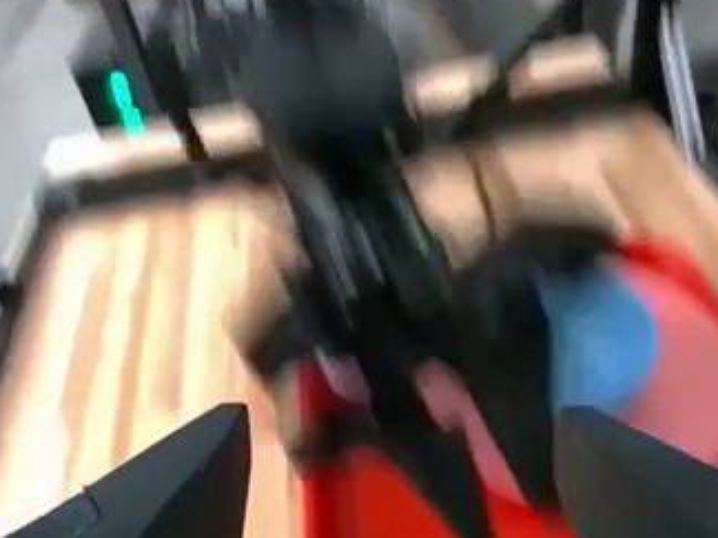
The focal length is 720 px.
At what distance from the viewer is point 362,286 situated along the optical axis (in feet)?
0.967

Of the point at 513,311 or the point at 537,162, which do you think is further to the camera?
the point at 537,162

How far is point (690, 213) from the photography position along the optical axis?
70.5cm

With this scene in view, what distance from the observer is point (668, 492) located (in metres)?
0.075

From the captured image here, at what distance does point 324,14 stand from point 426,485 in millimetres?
199

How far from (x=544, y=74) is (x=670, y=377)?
0.504 meters

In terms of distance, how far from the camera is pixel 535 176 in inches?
30.89

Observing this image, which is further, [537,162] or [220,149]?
[220,149]

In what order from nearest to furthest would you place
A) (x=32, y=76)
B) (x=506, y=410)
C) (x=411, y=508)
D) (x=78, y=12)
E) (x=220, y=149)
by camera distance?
(x=506, y=410) < (x=411, y=508) < (x=220, y=149) < (x=32, y=76) < (x=78, y=12)

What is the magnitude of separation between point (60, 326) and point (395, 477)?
38.9 centimetres

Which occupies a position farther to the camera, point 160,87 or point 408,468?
point 160,87

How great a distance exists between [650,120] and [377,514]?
57.9 cm

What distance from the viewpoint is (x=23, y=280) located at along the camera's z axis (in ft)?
2.497

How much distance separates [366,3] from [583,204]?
49.6cm

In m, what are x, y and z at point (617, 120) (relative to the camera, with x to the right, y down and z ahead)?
(0.299, -0.171, 0.847)

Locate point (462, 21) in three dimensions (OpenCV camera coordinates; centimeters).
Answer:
(40.1, -96.5, 287.6)

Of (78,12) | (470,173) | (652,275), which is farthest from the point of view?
(78,12)

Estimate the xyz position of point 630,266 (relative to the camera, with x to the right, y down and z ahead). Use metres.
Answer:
(0.244, -0.001, 0.651)

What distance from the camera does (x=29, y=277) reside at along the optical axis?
0.774 metres

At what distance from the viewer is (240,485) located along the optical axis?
97 mm

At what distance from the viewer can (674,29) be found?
0.779 metres

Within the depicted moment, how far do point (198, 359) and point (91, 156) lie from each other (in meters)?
0.419

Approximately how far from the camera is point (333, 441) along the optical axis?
346 millimetres
